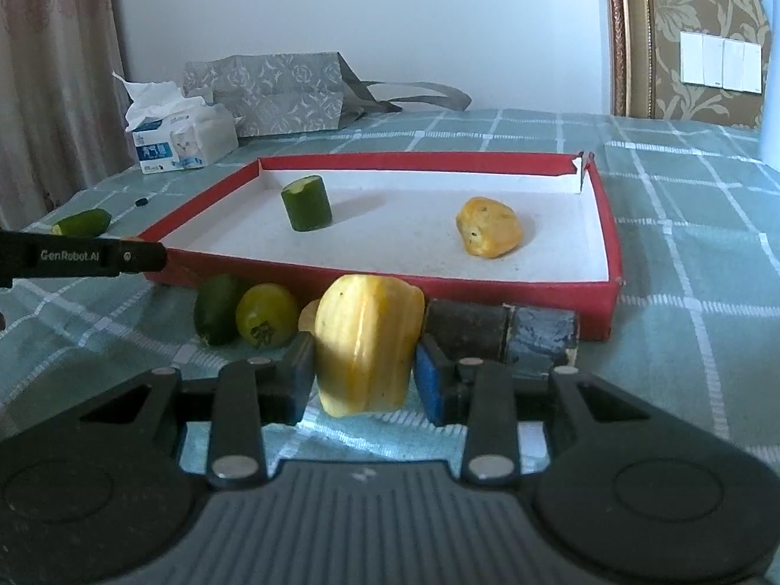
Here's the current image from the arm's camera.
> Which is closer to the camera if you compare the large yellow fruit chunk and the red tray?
large yellow fruit chunk
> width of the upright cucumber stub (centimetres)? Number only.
3.3
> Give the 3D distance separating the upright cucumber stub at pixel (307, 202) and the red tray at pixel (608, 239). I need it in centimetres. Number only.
21.5
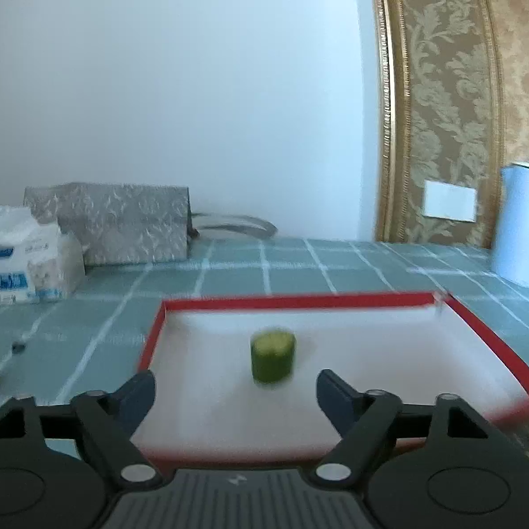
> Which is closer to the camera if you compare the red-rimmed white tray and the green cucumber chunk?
green cucumber chunk
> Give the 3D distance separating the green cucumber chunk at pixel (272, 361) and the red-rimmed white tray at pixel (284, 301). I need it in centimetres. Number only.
10.6
